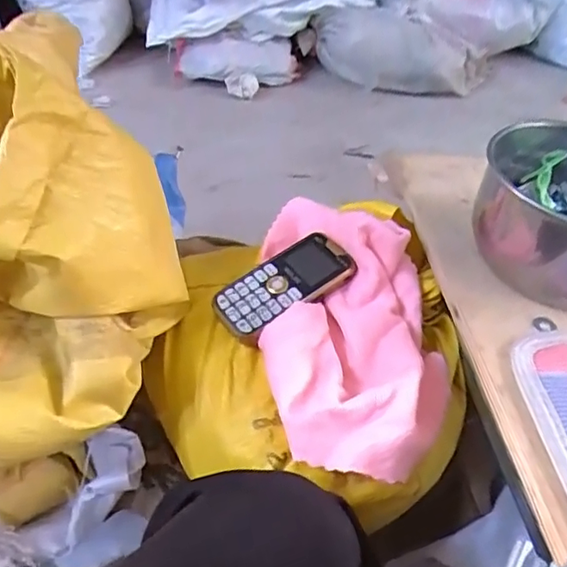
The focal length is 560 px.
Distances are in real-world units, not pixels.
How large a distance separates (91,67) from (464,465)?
173.9 centimetres

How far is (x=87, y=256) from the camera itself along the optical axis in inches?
15.52

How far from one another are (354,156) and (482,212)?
1.189 metres

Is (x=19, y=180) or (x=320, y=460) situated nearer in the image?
(x=19, y=180)

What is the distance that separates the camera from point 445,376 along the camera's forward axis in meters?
0.462

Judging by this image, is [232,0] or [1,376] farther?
[232,0]

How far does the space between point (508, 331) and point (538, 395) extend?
0.067m

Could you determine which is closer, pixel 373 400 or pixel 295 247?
pixel 373 400

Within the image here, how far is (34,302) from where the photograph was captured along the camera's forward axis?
441mm

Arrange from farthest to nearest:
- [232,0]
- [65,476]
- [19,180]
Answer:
[232,0]
[65,476]
[19,180]

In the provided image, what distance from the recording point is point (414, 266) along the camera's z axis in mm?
516

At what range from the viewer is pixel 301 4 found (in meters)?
2.150

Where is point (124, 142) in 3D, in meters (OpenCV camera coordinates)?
(-0.119, -0.106, 0.418)

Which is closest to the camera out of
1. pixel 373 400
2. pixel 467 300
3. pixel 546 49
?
pixel 373 400

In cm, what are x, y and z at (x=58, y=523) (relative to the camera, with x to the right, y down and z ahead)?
(-20.0, 21.3, 49.5)

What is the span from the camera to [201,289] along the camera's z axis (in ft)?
1.695

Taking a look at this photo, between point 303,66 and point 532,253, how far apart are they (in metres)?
2.427

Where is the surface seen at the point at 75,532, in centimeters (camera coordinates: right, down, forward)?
(-18.3, 21.8, 48.9)

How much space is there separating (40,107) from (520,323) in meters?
0.384

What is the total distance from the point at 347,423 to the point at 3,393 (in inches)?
9.96

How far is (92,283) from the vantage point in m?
0.405

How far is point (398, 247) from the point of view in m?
0.497

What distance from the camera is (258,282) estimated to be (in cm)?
49.1
